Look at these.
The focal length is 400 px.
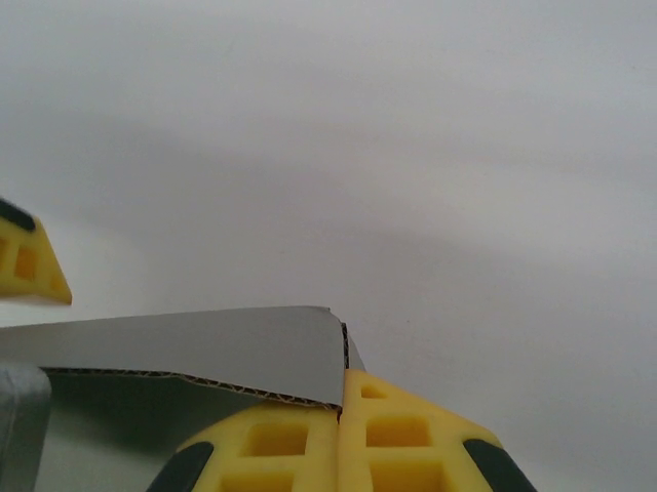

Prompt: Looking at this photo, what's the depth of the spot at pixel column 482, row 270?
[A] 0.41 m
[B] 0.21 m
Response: [B] 0.21 m

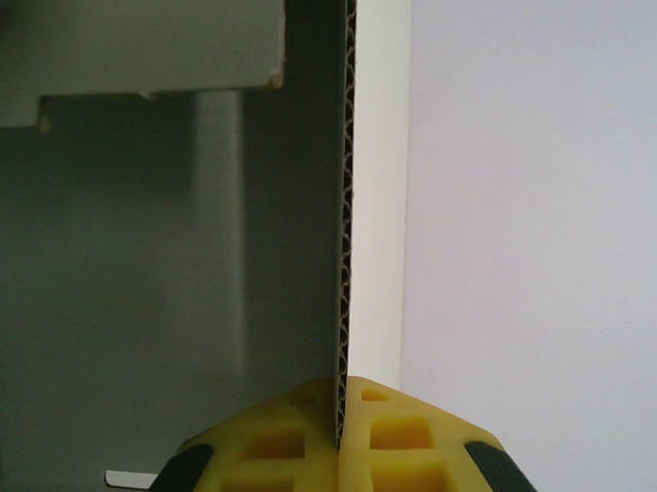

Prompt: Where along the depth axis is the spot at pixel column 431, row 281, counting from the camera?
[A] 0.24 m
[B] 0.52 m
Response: [B] 0.52 m

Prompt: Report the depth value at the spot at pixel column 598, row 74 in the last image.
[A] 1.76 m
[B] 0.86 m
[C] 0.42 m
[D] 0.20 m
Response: [C] 0.42 m

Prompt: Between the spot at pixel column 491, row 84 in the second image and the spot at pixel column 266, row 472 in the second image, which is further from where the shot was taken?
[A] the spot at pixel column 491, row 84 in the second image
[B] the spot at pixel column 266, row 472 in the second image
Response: [A] the spot at pixel column 491, row 84 in the second image

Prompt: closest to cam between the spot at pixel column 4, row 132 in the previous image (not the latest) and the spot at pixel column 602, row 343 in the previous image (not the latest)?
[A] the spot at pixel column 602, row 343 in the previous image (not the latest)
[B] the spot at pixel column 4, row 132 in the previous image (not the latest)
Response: [A] the spot at pixel column 602, row 343 in the previous image (not the latest)

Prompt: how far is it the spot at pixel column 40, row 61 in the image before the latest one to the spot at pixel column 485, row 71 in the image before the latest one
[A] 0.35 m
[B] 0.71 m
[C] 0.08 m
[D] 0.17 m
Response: [A] 0.35 m

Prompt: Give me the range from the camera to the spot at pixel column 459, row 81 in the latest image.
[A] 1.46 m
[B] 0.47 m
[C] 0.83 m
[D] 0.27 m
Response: [B] 0.47 m

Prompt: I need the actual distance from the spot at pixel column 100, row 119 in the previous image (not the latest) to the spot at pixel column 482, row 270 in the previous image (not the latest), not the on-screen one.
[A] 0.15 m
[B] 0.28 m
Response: [B] 0.28 m

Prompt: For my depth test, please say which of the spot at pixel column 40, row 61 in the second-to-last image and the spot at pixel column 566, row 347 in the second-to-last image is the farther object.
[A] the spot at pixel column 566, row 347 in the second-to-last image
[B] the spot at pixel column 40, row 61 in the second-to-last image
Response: [B] the spot at pixel column 40, row 61 in the second-to-last image

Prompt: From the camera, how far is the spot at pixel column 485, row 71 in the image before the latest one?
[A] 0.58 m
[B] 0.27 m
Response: [B] 0.27 m

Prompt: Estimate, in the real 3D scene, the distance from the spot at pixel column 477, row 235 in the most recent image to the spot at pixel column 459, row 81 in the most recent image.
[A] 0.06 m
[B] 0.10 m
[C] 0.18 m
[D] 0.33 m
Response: [C] 0.18 m

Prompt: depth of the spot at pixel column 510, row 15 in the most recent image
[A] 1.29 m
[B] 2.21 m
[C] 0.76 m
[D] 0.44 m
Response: [D] 0.44 m

